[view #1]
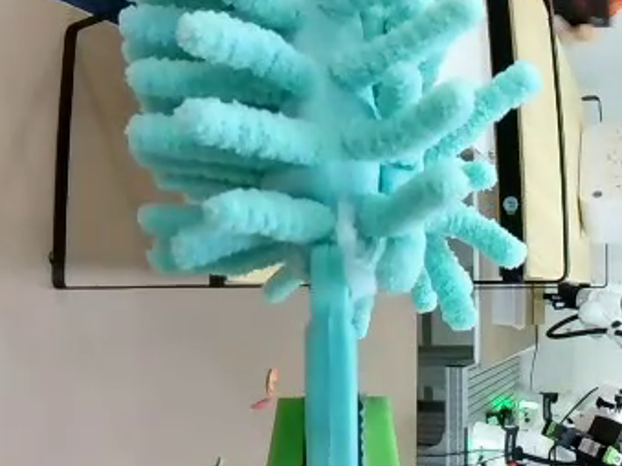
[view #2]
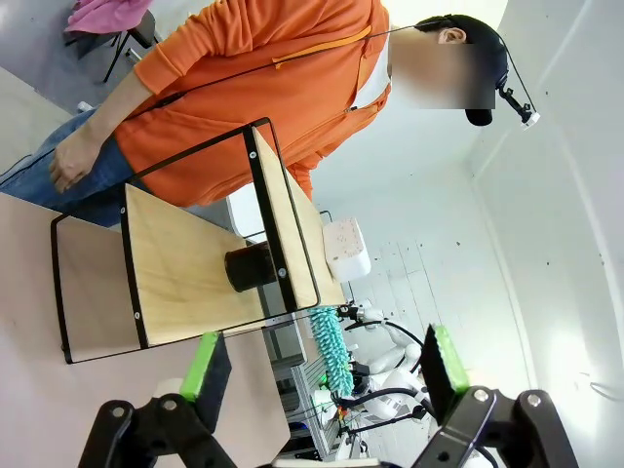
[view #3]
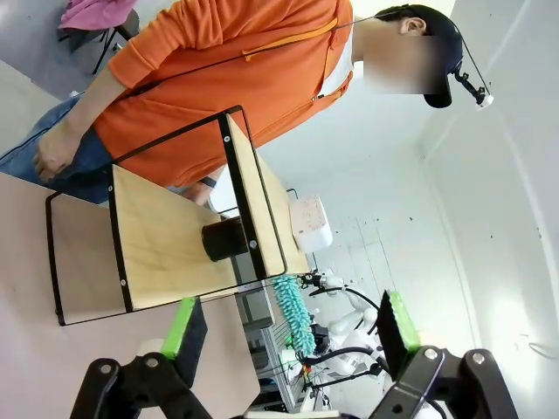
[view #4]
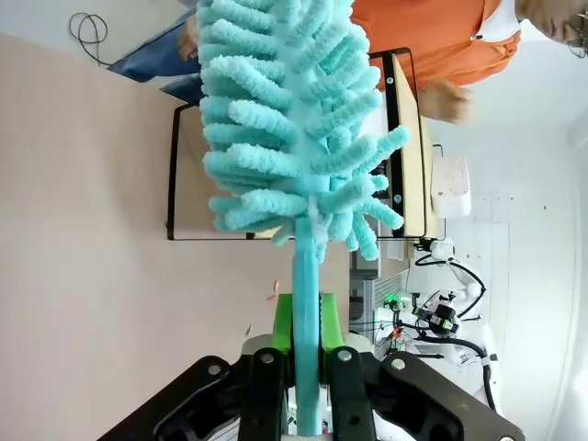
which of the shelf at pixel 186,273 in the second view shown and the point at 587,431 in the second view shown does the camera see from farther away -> the point at 587,431 in the second view shown
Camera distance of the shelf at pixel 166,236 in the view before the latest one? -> roughly 49.7 centimetres
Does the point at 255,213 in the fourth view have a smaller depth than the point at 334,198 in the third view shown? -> yes
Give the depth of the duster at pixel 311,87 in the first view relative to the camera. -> roughly 11.4 centimetres
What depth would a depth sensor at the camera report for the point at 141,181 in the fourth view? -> roughly 43.2 centimetres
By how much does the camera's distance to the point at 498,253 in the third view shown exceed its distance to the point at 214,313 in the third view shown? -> roughly 146.0 centimetres
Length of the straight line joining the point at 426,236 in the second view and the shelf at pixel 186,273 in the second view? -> roughly 355.2 centimetres
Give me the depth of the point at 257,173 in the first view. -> roughly 11.7 centimetres
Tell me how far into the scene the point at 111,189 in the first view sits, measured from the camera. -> roughly 53.2 centimetres
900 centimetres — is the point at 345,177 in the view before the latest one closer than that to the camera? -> yes
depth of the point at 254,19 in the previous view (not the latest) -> roughly 43.6 centimetres
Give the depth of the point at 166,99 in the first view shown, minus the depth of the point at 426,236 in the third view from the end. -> -362.0 centimetres
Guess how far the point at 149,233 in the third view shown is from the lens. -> roughly 44.5 centimetres
